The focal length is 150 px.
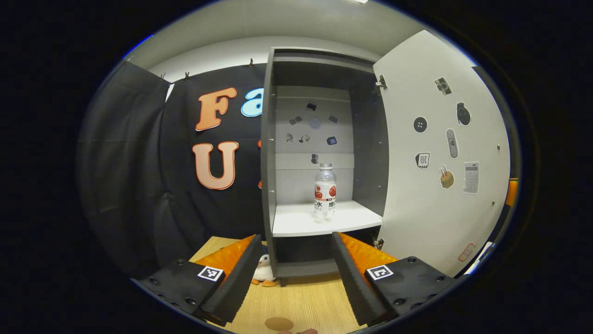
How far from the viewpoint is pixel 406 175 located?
29.3 cm

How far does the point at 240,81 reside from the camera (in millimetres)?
774

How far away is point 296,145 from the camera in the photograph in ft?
2.07

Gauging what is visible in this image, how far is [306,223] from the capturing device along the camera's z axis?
1.364ft

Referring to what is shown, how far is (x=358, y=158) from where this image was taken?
1.961 ft

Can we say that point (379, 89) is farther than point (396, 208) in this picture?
Yes

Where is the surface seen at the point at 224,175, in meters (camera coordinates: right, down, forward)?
(-0.406, 0.039, 0.781)

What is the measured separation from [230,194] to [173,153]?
0.53m

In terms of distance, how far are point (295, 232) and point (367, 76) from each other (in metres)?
0.64

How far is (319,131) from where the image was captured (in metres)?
0.64

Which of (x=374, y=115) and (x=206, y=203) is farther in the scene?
(x=206, y=203)

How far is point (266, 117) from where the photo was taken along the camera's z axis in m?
0.31

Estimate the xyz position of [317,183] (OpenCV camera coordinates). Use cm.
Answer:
(6.4, 5.0, 43.1)

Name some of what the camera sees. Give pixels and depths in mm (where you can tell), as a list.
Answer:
- wooden counter (300, 301)
- cabinet (268, 153): 323 mm
- white shelf (296, 224): 409 mm
- open door (440, 153)
- bottle (324, 192): 415 mm

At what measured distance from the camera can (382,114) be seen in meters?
0.39

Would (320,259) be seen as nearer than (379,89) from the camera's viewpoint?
No

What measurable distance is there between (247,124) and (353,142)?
0.58m

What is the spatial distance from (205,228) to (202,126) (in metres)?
0.78
